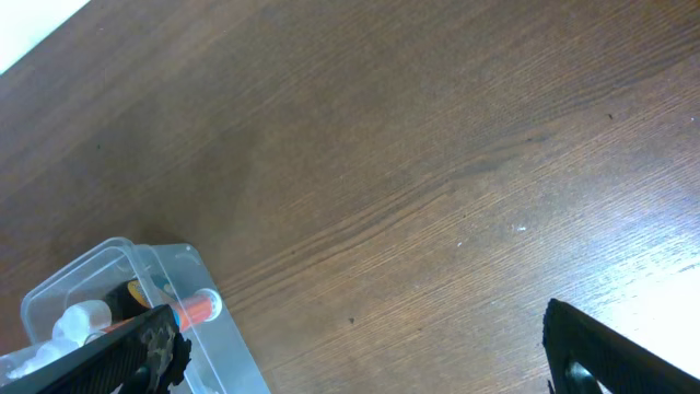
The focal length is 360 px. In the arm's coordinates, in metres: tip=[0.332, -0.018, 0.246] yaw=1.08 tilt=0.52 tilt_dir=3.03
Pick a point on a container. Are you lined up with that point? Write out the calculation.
Container: at (222, 371)
Spot straight below the gripper: (403, 244)
Gap right in the picture: about -0.163 m
Gap up in the picture: about -0.118 m
Picture right, in the arm's axes = (cos(yaw), sin(yaw)) = (cos(1.08), sin(1.08)) = (0.471, 0.882)
Picture up, in the arm's axes = (-sin(yaw), cos(yaw)) = (-0.882, 0.471)
Move = gap right * picture right + gap up * picture up = -0.163 * (0.471, 0.882) + (-0.118) * (-0.882, 0.471) = (0.027, -0.199) m
Target = tip + move = (0.332, -0.018) + (0.027, -0.199) = (0.359, -0.217) m
Length of the move = sqrt(0.027^2 + (-0.199)^2) = 0.201 m
Lined up (within 0.02 m)? 0.201 >= 0.02, so no
